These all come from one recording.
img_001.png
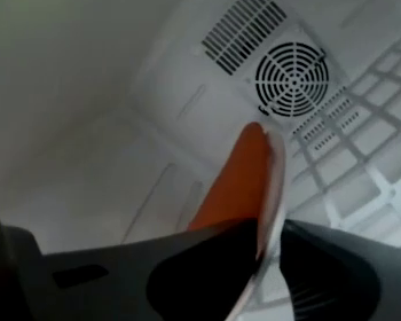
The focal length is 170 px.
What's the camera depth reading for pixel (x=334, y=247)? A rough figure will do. 5 cm
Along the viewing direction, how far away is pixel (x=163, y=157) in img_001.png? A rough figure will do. 26 cm
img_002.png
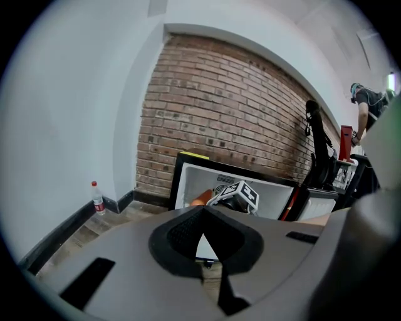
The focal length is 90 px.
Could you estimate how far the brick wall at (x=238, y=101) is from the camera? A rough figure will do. 59 cm
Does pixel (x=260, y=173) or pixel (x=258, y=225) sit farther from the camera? Pixel (x=260, y=173)
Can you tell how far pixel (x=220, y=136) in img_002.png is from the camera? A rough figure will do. 63 cm
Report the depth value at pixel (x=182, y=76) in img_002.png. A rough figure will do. 53 cm
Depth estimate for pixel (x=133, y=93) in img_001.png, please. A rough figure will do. 24 cm
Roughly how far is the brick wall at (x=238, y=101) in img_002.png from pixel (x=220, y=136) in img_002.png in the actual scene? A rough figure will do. 30 cm
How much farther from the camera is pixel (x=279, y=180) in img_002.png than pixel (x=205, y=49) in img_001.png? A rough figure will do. 7 cm
